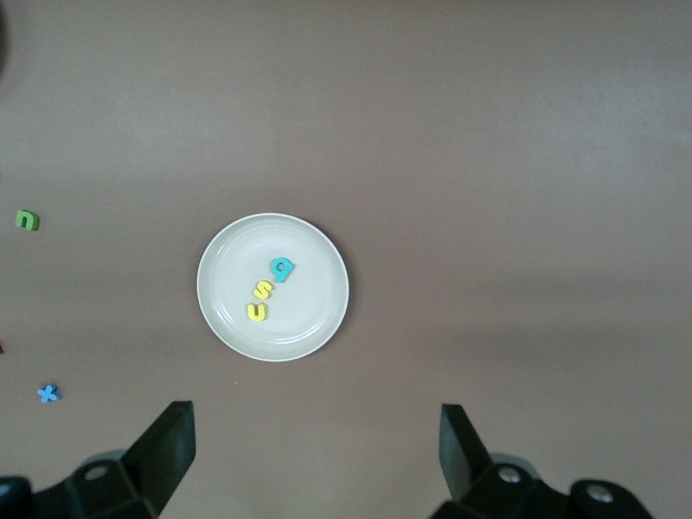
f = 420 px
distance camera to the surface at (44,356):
0.60 m
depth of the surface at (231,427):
0.61 m
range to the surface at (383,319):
0.57 m
